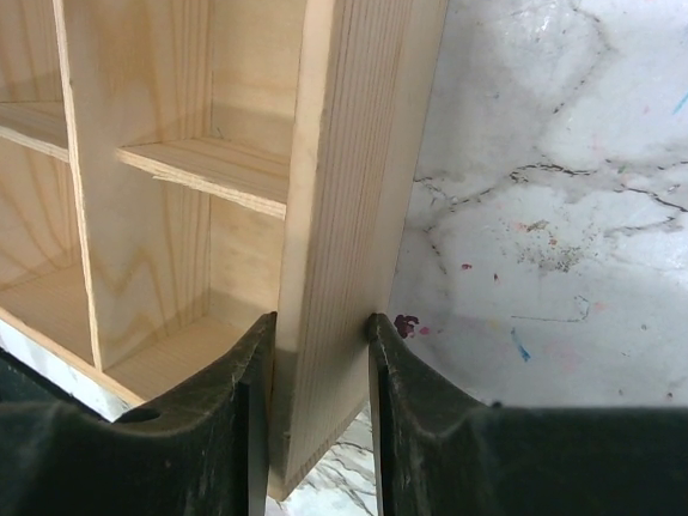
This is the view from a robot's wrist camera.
What distance separates pixel (430, 34) from the camera in centimetres?
=> Close to 11.6 cm.
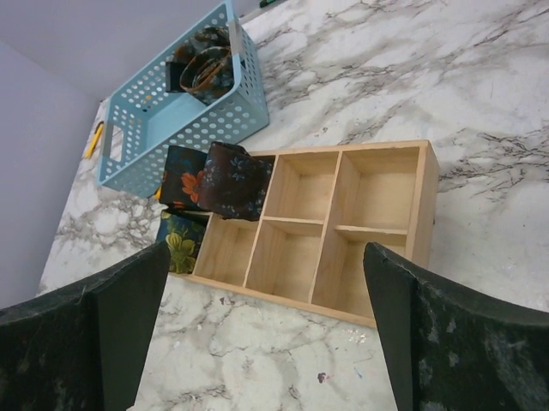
What distance separates pixel (369, 211) from the camera in centimetres?
=> Close to 34.4 cm.
